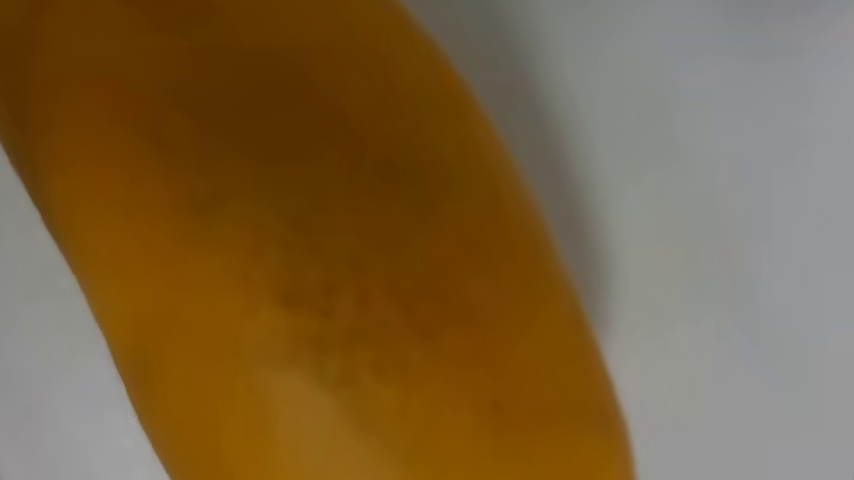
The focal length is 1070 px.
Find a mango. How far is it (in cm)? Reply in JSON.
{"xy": [284, 259], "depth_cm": 12.7}
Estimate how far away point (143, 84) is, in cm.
12.7
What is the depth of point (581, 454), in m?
0.141
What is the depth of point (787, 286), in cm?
19.5
